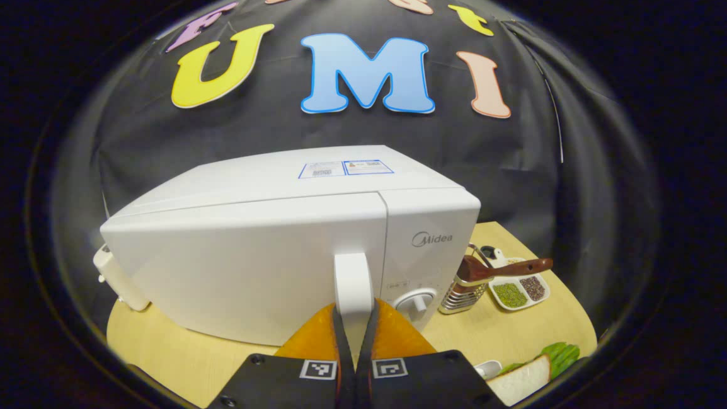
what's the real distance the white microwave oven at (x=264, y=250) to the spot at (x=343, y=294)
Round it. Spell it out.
six centimetres

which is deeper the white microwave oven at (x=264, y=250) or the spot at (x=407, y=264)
the spot at (x=407, y=264)

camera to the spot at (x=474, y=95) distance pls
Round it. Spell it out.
forty-six centimetres

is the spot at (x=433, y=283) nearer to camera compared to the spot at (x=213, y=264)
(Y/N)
N

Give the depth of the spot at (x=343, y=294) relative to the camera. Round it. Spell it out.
eleven centimetres

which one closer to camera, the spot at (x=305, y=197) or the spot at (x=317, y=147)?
the spot at (x=305, y=197)

